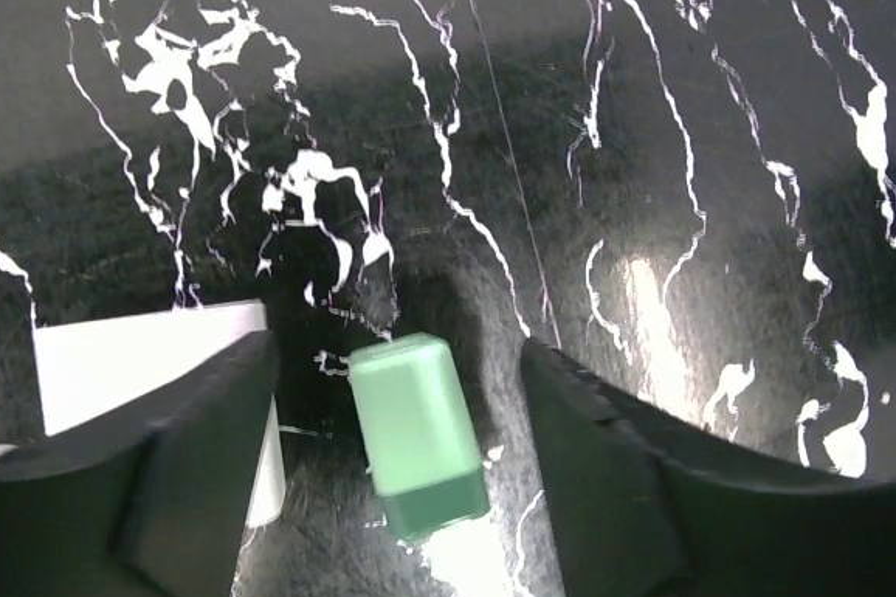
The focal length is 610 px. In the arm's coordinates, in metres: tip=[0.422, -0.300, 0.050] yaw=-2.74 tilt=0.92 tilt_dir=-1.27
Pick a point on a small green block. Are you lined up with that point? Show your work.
Small green block: at (419, 434)
Where the gripper would land, going straight down: (397, 355)
Gap right in the picture ≈ 0.005 m
Gap up in the picture ≈ -0.018 m
Picture right, in the arm's axes = (cos(yaw), sin(yaw)) = (cos(-2.74), sin(-2.74)) = (-0.920, -0.391)
Picture up, in the arm's axes = (-sin(yaw), cos(yaw)) = (0.391, -0.920)
Move = gap right × picture right + gap up × picture up = 0.005 × (-0.920, -0.391) + (-0.018) × (0.391, -0.920) = (-0.012, 0.015) m
Goal = tip + move = (0.422, -0.300) + (-0.012, 0.015) = (0.410, -0.285) m
Length of the move = √((-0.012)² + 0.015²) = 0.019 m
Lined up (within 0.02 m)? 0.019 < 0.02, so yes
